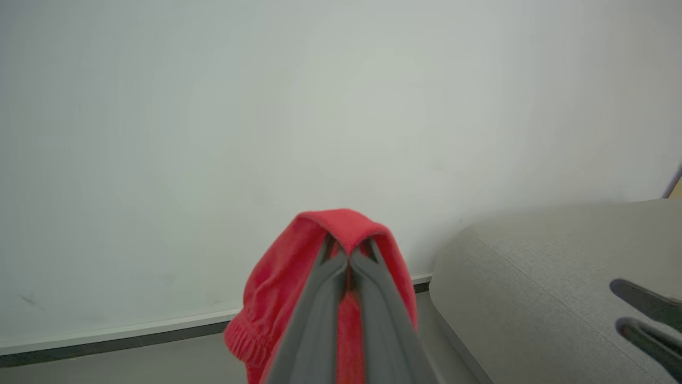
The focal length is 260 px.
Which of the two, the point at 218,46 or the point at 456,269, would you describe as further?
the point at 456,269

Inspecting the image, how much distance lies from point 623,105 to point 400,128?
0.81 meters

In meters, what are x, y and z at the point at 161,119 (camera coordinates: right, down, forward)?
(-0.306, -0.142, 0.433)

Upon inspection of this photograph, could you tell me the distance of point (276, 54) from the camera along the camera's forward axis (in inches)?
17.60

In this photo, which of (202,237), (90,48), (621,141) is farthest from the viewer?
(621,141)

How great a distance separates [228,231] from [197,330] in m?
0.30

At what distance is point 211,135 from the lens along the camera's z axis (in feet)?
1.54

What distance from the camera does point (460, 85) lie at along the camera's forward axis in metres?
0.58

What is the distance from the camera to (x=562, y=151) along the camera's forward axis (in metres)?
0.79

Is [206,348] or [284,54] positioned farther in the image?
[206,348]

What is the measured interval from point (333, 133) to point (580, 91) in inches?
28.60

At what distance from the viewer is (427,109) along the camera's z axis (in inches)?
22.96

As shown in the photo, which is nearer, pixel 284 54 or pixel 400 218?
pixel 284 54

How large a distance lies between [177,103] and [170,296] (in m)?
0.43

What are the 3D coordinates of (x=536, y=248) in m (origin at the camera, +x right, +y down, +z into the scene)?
(0.390, 0.092, 0.509)

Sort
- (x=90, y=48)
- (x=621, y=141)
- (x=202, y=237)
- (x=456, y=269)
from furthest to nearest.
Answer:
(x=621, y=141), (x=456, y=269), (x=202, y=237), (x=90, y=48)

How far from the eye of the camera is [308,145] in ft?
1.75

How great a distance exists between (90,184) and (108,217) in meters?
0.07

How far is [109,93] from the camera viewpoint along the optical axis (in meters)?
0.40

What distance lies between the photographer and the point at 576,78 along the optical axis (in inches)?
26.58

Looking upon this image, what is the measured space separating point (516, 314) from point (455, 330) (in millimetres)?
184

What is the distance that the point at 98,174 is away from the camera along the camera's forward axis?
1.432 ft

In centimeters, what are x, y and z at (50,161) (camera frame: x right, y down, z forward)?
(-48.1, -6.8, 40.5)
